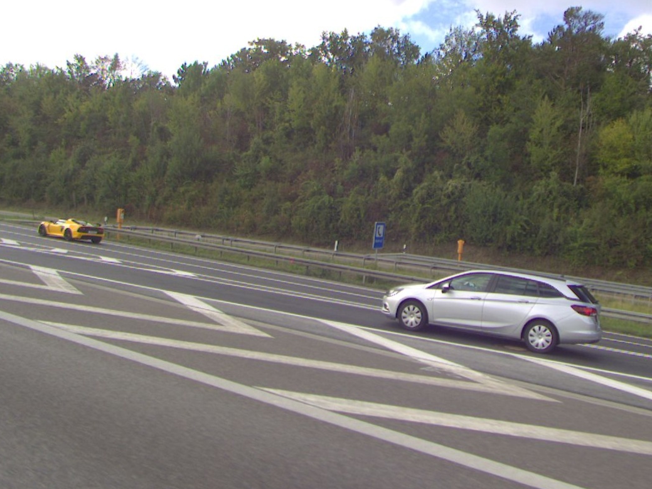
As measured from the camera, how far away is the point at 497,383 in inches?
327

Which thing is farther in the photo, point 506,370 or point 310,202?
point 310,202

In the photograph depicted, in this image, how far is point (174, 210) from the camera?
5774 cm

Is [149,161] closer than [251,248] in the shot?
No

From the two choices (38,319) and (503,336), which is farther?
(503,336)

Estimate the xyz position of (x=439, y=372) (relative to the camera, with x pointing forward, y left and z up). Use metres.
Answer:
(8.55, -1.60, -1.73)

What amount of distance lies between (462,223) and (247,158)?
22.1 metres

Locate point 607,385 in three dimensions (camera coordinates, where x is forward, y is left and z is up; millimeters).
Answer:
(9062, -4280, -2066)

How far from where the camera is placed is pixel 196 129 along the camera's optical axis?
216 ft

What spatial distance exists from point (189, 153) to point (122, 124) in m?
17.9

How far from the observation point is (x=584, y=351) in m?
11.2

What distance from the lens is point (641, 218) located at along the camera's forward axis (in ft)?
132

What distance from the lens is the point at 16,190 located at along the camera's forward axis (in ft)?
228

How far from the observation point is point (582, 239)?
131 feet

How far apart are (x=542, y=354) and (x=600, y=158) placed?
39.4 meters

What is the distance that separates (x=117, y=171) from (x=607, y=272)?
46446mm

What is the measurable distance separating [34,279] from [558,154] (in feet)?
135

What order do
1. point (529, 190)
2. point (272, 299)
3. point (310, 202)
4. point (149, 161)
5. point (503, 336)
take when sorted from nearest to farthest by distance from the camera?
1. point (503, 336)
2. point (272, 299)
3. point (529, 190)
4. point (310, 202)
5. point (149, 161)

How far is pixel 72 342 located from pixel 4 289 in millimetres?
4878

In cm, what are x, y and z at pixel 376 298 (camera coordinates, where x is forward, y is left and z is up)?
(2148, -180, -182)

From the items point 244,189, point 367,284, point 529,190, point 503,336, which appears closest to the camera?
point 503,336

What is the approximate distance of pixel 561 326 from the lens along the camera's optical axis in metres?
11.5

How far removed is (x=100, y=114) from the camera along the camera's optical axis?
252ft
